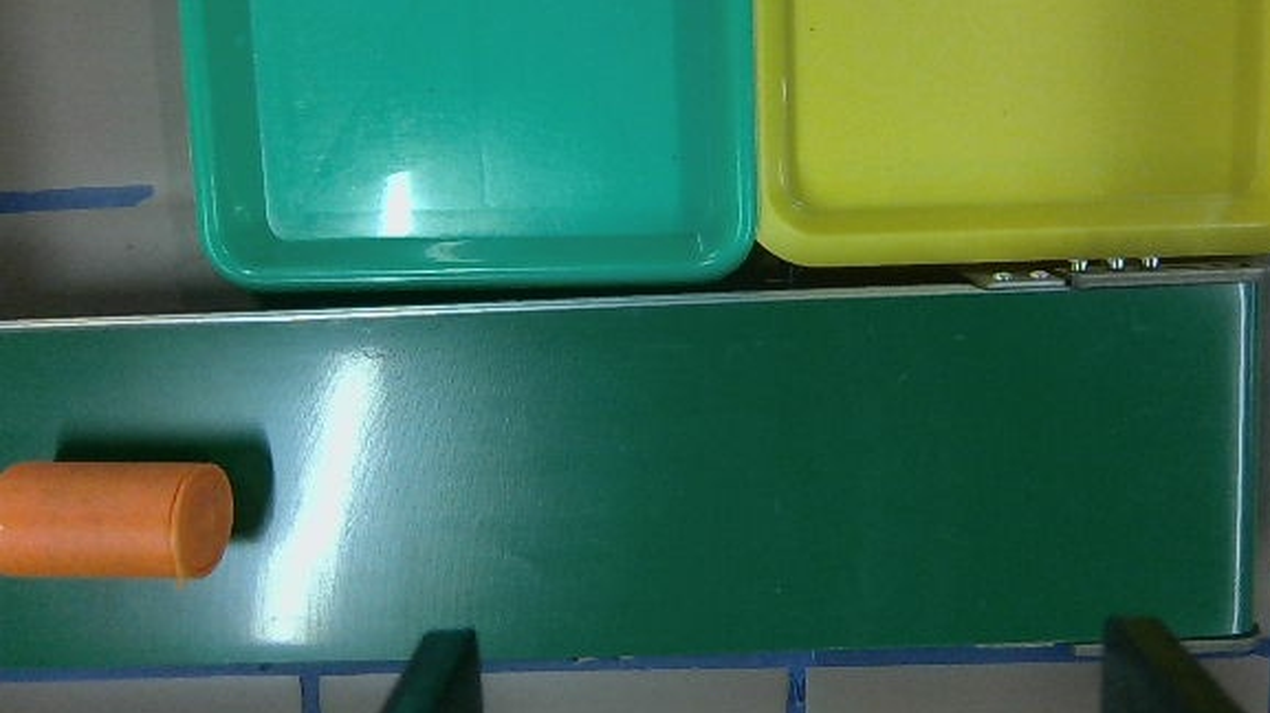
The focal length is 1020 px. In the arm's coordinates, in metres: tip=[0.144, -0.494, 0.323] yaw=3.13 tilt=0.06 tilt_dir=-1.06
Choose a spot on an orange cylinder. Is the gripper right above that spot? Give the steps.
Orange cylinder: pixel (75, 518)
Going straight down, the gripper lands at: (758, 377)
Error right in the picture ≈ -0.271 m
Error up in the picture ≈ -0.046 m
Picture right, in the arm's axes = (cos(yaw), sin(yaw)) = (cos(3.13), sin(3.13)) = (-1.000, 0.012)
Picture up, in the arm's axes = (-sin(yaw), cos(yaw)) = (-0.012, -1.000)
Move = error right × picture right + error up × picture up = -0.271 × (-1.000, 0.012) + (-0.046) × (-0.012, -1.000) = (0.272, 0.043) m
Target = tip + move = (0.144, -0.494) + (0.272, 0.043) = (0.416, -0.451) m
Distance to move = √(0.272² + 0.043²) = 0.275 m
Lined up (within 0.02 m)? 0.275 ≥ 0.02, so no
